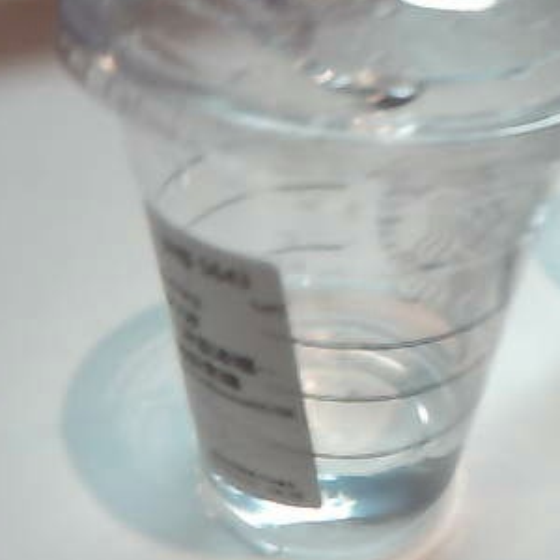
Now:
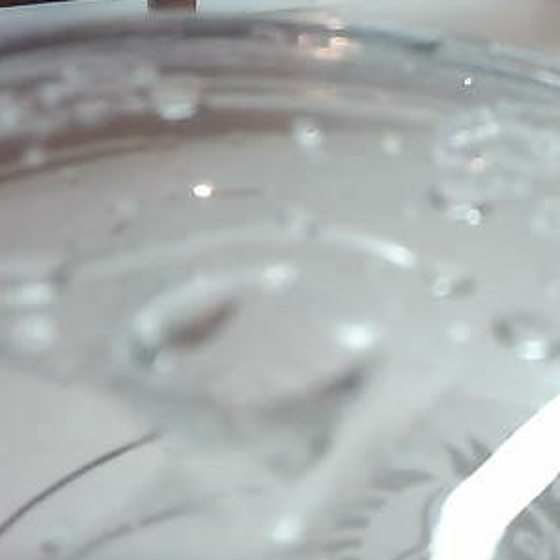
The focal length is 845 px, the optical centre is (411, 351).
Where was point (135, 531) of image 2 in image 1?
hidden
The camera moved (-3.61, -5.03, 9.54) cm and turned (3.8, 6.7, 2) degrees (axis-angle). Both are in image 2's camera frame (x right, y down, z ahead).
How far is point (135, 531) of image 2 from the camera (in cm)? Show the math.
Match in image 1: hidden, so can't triangulate
Depth by eye ≈ 21.1 cm
